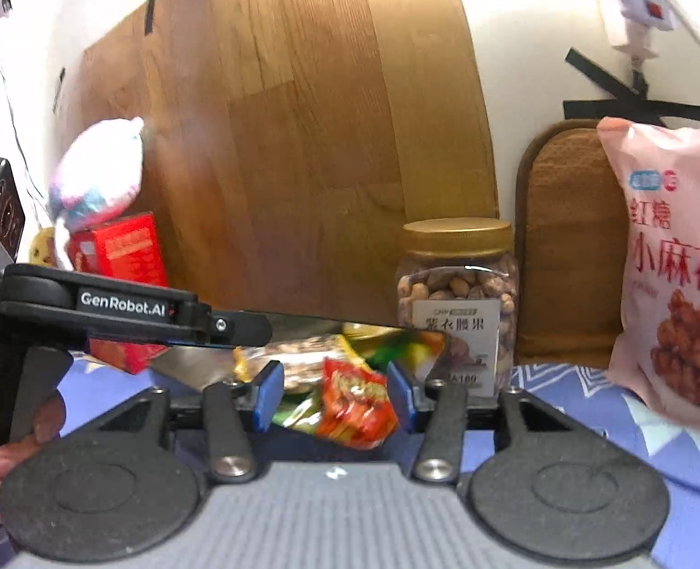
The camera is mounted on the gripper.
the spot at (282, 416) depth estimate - 162 millimetres
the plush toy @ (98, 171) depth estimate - 308 millimetres
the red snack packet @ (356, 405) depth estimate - 161 millimetres
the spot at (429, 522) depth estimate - 42 millimetres
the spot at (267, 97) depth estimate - 310 millimetres
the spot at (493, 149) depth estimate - 270 millimetres
